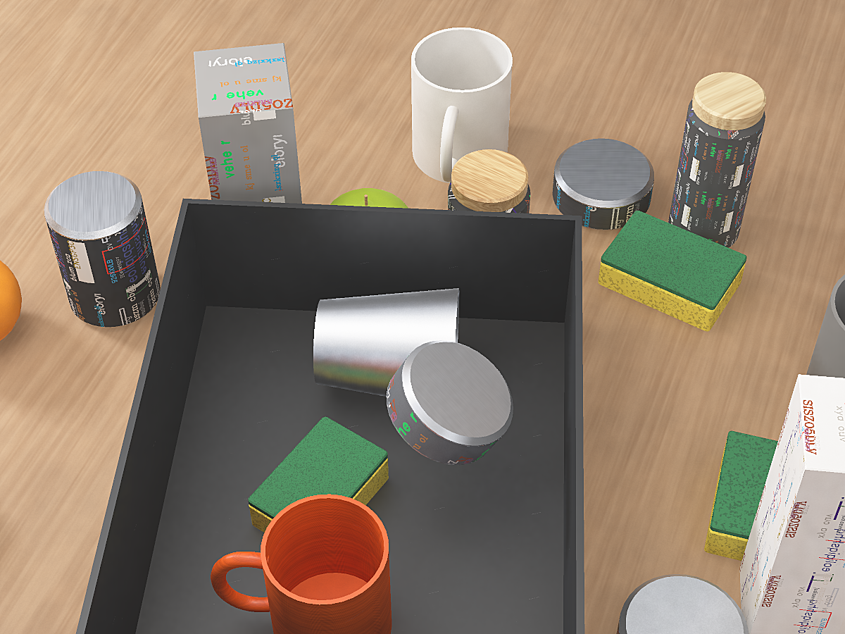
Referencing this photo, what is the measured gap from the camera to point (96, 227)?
109.9 cm

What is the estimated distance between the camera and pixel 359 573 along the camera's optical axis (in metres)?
1.013

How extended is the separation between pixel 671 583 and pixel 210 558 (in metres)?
0.321

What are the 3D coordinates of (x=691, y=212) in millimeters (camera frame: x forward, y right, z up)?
(1193, 220, 85)

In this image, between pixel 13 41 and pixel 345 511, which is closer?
pixel 345 511

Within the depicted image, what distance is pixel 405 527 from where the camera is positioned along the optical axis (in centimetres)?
105.0

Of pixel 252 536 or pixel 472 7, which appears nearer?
pixel 252 536

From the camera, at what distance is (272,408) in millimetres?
1121

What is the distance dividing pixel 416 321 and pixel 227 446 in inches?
6.81

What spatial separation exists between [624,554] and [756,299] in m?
0.273

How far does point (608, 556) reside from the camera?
40.81 inches

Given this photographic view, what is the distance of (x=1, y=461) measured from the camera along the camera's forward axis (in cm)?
109.3

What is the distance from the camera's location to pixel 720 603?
972mm

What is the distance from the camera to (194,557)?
1035 millimetres

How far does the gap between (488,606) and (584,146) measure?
440 millimetres

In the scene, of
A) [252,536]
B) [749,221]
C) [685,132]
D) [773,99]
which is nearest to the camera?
[252,536]

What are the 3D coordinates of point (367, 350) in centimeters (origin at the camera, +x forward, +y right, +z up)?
(106.6, -4.0, -2.4)
